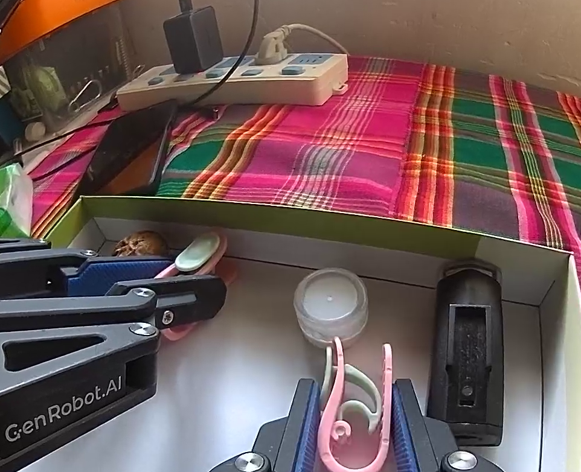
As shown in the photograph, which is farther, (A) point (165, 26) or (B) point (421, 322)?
(A) point (165, 26)

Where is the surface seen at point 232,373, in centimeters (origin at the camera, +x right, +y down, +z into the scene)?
(-2.4, 5.2, 13.5)

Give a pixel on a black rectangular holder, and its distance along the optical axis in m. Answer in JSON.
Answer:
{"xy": [468, 358], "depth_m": 0.102}

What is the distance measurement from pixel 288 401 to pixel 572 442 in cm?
9.7

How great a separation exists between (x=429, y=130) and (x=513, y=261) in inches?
6.22

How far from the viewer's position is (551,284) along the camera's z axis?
118 mm

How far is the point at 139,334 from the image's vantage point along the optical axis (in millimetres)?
85

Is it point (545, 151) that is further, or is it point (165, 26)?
point (165, 26)

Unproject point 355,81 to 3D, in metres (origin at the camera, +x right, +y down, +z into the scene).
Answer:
(0.056, -0.150, 0.332)

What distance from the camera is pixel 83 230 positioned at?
19.2 cm

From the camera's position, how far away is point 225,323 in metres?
0.15

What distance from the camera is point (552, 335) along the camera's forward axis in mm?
109

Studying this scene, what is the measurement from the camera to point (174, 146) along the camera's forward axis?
0.28 m

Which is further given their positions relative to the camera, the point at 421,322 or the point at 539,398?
the point at 421,322

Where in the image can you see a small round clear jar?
[331,306]

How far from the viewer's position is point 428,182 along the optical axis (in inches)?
7.96

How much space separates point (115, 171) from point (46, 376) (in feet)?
0.75

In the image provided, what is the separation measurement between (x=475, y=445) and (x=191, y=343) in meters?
0.12

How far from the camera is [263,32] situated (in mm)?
438
